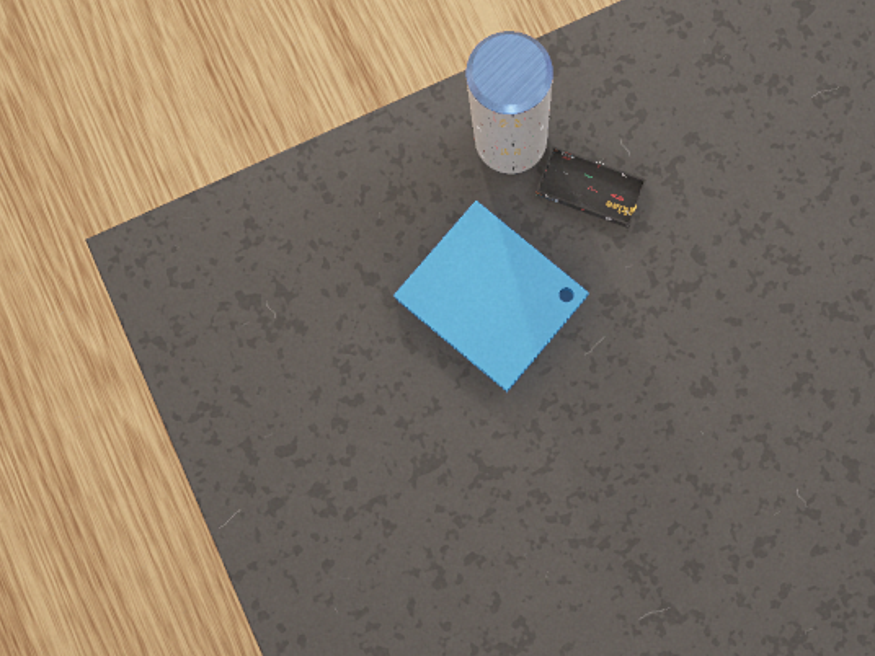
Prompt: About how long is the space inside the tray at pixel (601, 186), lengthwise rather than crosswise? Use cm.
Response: 7.0 cm.

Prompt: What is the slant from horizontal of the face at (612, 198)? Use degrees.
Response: 0°.

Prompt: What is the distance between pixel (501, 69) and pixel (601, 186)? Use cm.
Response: 15.5 cm.

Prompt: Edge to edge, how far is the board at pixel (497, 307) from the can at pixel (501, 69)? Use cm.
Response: 2.9 cm.

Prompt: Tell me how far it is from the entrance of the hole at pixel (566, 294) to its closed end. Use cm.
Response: 1.2 cm.

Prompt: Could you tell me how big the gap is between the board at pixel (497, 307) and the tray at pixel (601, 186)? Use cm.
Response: 3.4 cm.

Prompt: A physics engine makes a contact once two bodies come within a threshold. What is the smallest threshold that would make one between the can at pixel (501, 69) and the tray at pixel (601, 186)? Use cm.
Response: 0.5 cm.

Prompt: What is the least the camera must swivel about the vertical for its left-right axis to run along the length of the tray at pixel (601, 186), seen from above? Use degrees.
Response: 21°.

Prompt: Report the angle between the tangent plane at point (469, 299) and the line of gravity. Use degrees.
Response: 90°.

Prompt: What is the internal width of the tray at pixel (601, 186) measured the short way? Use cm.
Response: 3.3 cm.

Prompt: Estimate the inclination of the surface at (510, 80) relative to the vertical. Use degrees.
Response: 90°.

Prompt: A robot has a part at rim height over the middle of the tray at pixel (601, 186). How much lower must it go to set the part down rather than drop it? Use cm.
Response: 0.8 cm.

